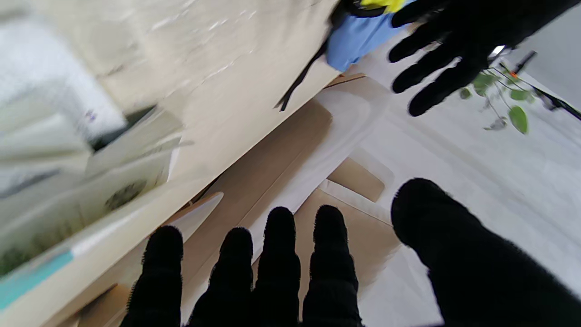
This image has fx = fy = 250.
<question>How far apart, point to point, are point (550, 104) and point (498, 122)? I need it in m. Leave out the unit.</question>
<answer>0.260</answer>
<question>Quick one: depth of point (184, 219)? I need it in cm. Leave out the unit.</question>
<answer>42.6</answer>
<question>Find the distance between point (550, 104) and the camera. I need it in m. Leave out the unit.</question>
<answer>0.853</answer>
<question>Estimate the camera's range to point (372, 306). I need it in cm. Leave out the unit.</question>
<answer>47.6</answer>
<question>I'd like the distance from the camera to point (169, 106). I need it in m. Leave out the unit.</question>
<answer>0.216</answer>
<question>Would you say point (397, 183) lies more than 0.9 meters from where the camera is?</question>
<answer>no</answer>
